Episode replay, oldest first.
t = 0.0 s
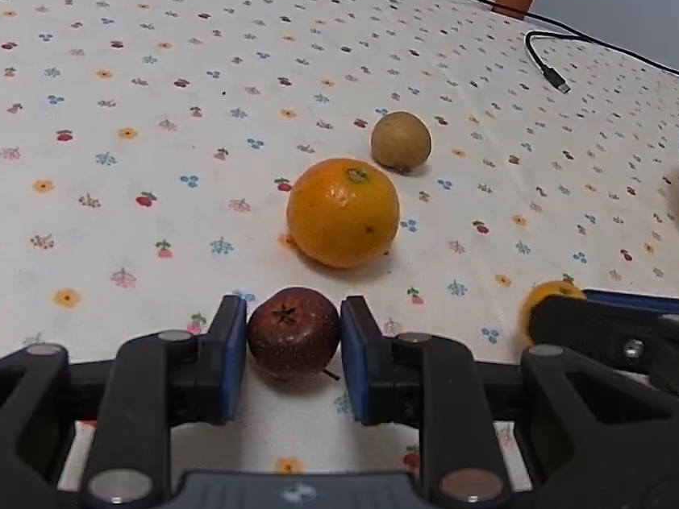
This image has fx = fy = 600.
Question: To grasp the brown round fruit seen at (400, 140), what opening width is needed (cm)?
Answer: Close to 2.8 cm.

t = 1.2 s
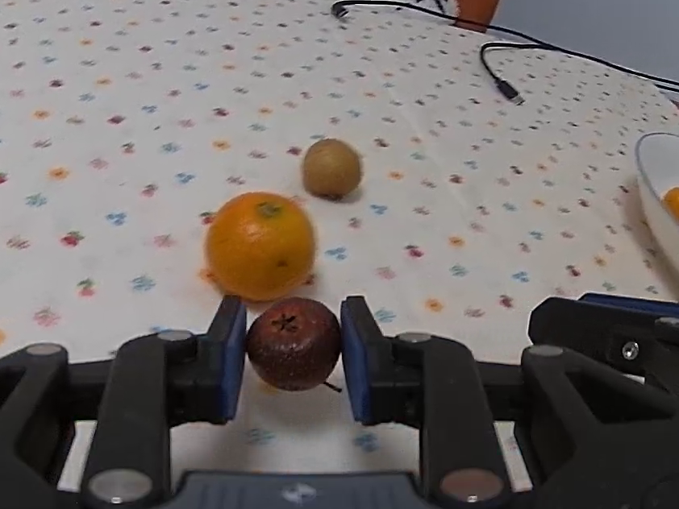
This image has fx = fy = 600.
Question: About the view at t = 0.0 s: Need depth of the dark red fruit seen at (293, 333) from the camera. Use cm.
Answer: 14.1 cm.

